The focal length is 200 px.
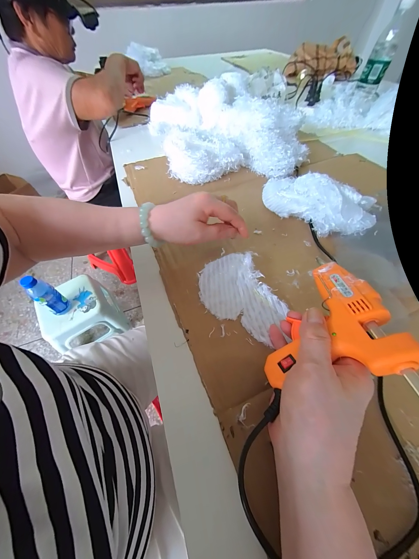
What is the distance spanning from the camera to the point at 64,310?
0.789 metres

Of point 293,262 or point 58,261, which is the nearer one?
point 293,262

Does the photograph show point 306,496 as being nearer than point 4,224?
Yes

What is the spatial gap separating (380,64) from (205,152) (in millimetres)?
715

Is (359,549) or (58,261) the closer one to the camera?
(359,549)

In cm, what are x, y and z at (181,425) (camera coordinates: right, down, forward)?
(-5.7, 28.6, 39.9)

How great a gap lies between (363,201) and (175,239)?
12.46 inches

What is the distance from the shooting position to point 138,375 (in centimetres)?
42.2

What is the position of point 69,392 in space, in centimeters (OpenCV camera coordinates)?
(-13.1, 10.4, 18.3)

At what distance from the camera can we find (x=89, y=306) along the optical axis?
2.683 ft

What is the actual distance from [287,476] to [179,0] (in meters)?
2.646

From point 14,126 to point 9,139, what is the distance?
0.081 metres

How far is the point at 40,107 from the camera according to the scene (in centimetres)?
59.4

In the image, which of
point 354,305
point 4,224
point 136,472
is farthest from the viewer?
point 136,472

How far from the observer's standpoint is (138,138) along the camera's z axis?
1.879 ft

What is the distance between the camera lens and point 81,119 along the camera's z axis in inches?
22.91

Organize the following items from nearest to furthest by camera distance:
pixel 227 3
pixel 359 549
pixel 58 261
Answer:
1. pixel 359 549
2. pixel 58 261
3. pixel 227 3

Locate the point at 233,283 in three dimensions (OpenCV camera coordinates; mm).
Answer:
(33, 4, 275)

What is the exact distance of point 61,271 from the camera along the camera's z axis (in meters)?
1.256

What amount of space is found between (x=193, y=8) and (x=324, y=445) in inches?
105.95

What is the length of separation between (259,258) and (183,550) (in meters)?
0.418

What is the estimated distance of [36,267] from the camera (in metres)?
1.273

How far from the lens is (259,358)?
0.738 feet
